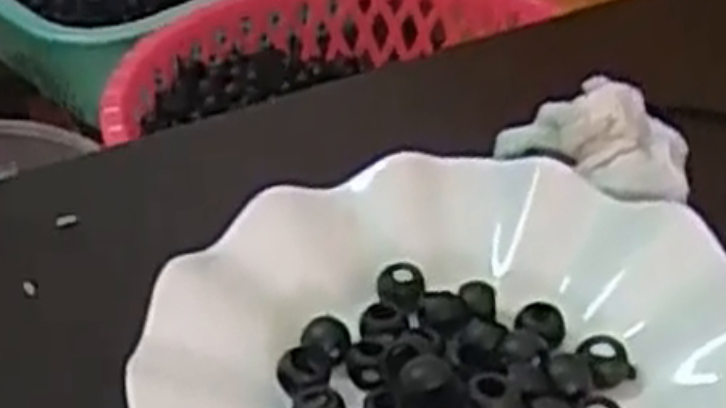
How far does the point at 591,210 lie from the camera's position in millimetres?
413

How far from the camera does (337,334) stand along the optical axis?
0.370 m

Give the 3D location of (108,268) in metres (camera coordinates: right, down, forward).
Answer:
(-0.091, 0.023, 0.442)

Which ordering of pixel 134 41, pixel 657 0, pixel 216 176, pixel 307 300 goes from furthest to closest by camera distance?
pixel 134 41 > pixel 657 0 > pixel 216 176 > pixel 307 300

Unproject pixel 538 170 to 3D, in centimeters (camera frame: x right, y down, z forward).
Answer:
(5.9, -1.1, 42.3)

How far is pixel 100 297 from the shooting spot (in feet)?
1.465

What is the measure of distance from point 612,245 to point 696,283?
34mm

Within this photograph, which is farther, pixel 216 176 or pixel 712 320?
pixel 216 176

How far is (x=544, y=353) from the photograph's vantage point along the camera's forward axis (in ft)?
1.171

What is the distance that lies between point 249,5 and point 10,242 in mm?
378

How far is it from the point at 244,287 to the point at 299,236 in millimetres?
28

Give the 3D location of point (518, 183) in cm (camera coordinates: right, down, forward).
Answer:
(5.2, -0.7, 42.0)

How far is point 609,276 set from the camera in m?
0.392

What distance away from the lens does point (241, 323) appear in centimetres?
37.2

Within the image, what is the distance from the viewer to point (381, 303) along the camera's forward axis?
37.5cm

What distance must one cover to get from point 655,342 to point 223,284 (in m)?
0.132

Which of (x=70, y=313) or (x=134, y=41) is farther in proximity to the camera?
(x=134, y=41)

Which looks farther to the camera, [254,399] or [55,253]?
[55,253]

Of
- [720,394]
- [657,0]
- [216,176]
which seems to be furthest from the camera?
[657,0]

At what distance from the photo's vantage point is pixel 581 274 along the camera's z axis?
396 mm

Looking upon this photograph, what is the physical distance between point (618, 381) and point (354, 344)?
77mm

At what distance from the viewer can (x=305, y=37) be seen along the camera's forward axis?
0.826 metres
